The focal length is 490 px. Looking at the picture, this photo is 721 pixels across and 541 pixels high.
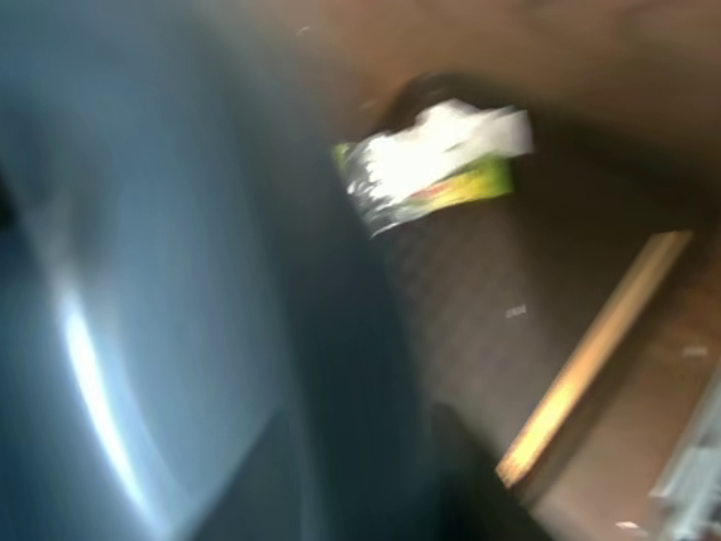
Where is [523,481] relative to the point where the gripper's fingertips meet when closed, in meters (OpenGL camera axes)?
(0.110, -0.112, -0.238)

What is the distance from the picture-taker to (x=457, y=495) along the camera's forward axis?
6.5 cm

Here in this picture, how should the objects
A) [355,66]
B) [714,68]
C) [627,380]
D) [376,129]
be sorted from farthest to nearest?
[355,66]
[376,129]
[714,68]
[627,380]

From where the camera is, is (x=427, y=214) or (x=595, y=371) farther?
(x=427, y=214)

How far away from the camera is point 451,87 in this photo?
0.46 m

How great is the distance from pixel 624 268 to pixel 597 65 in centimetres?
17.9

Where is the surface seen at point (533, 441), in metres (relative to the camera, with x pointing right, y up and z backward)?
(0.122, -0.120, -0.337)

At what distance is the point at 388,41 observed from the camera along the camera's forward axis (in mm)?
520

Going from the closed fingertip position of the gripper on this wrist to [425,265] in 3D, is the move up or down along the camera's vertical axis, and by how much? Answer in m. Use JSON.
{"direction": "up", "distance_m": 0.039}

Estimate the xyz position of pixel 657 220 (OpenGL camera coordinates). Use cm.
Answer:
(21.2, 3.6, -33.9)

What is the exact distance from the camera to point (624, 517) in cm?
30.3

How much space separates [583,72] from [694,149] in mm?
113

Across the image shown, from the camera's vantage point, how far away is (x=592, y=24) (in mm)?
409

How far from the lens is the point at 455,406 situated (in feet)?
1.23

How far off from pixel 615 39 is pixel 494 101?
10.7 cm

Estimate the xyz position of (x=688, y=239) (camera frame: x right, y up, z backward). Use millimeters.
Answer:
(226, 21, -325)

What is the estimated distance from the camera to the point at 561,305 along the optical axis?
0.36m

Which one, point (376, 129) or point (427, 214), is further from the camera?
point (376, 129)

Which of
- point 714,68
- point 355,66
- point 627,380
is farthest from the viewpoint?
point 355,66

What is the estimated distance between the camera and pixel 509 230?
39.1cm

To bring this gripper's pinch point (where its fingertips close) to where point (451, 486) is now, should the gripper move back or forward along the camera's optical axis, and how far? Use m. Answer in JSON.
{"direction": "back", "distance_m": 0.028}

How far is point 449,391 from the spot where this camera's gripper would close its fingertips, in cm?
29.8

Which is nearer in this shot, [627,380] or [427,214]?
[627,380]

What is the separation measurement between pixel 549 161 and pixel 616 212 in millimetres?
69

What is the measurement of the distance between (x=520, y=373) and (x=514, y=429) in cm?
4.0

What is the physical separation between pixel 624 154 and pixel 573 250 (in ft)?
0.28

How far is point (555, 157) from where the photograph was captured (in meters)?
0.39
